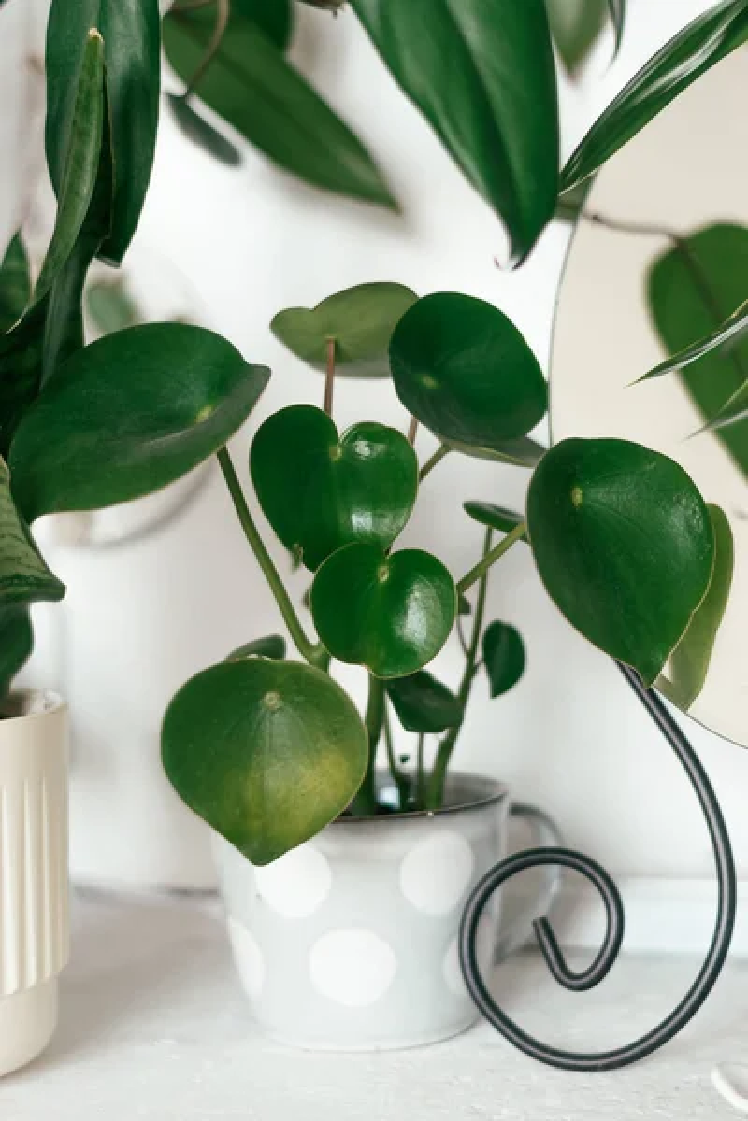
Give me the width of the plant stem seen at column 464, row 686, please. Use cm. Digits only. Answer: 0.4
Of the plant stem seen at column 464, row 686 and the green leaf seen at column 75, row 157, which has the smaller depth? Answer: green leaf
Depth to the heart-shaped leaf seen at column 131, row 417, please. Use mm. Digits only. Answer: 624
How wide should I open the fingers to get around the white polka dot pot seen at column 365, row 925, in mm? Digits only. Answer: 114
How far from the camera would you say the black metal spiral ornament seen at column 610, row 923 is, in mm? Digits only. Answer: 671
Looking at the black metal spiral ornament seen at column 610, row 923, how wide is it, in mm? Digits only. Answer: 84
